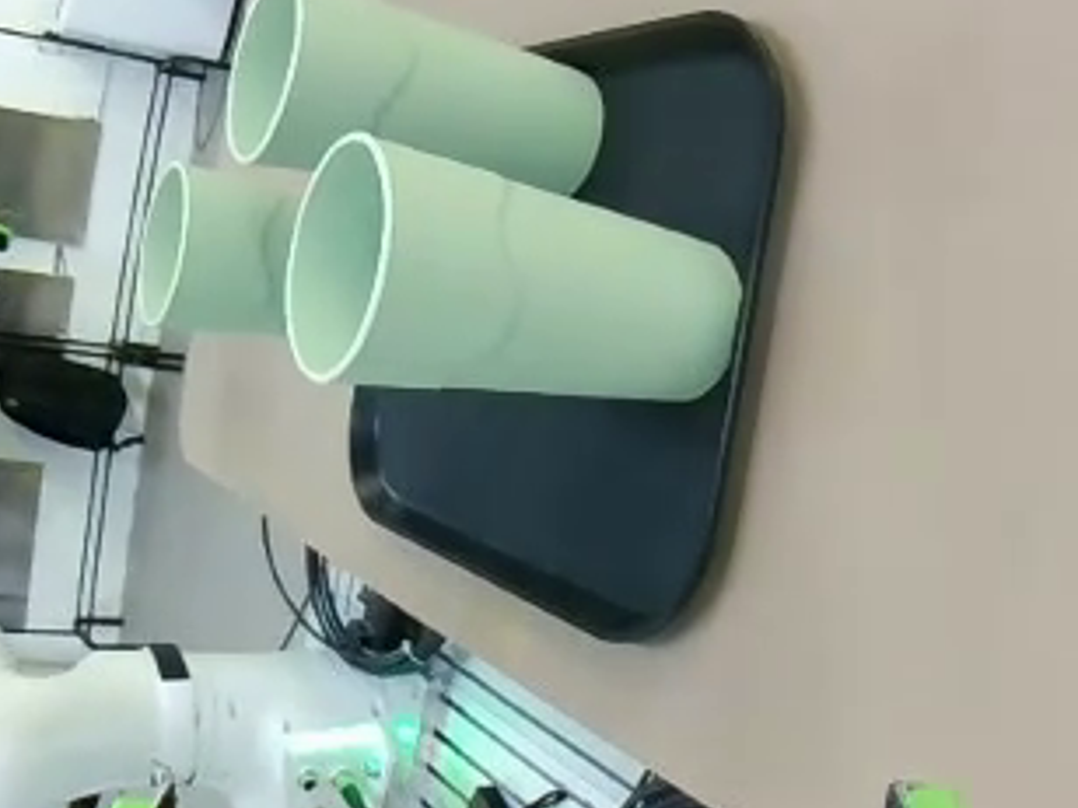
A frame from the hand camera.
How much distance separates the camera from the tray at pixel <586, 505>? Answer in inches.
About 22.3 inches from the camera.
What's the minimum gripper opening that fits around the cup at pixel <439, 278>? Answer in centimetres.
Around 7.2 centimetres across.
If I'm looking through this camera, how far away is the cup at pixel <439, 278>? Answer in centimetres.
I'd say 40.5 centimetres.
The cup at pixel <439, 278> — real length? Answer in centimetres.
Best guess, 16.9 centimetres.
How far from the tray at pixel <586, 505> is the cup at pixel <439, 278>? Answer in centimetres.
The distance is about 18.8 centimetres.
